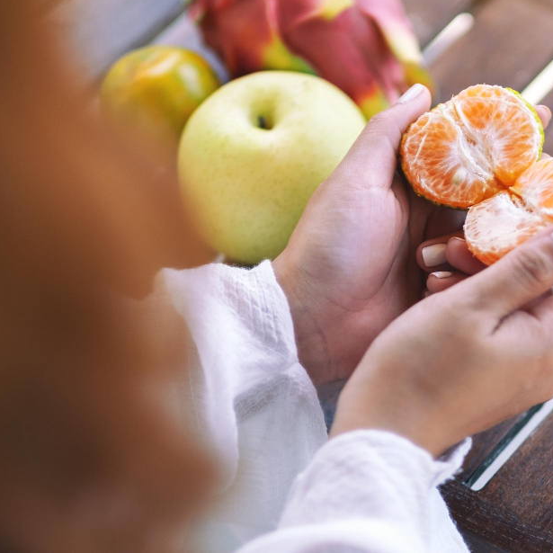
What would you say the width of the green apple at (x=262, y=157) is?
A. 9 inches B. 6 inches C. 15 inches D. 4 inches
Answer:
D. 4 inches
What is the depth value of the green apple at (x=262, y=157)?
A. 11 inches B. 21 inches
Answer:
B. 21 inches
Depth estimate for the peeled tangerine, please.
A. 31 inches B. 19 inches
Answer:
B. 19 inches
